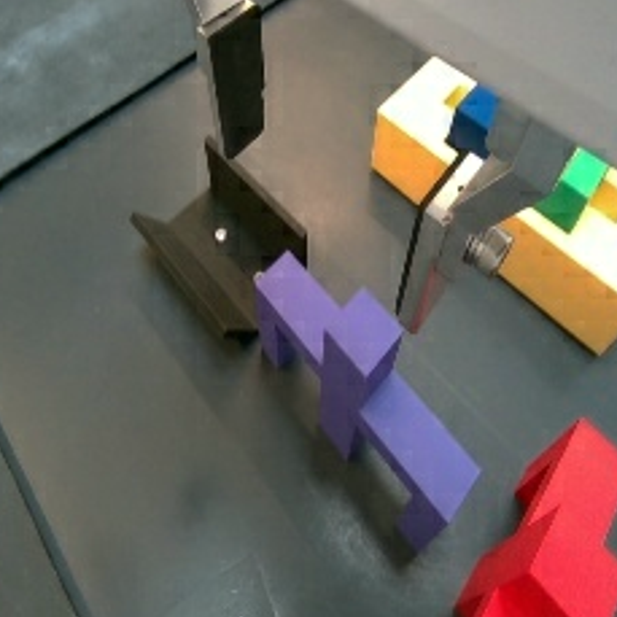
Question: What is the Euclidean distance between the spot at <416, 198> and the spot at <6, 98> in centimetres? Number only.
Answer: 40.1

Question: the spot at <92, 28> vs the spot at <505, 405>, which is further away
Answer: spot at <92, 28>

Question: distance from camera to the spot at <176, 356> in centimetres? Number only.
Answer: 32.7

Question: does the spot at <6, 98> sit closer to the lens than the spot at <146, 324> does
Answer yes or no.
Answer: no

